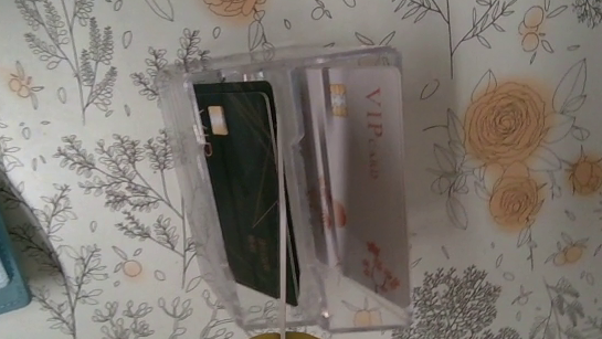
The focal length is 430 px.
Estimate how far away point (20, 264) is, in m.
0.206
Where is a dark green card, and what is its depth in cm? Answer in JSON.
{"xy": [236, 110], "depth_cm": 15.1}
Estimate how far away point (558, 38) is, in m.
0.194
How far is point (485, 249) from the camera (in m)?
0.228
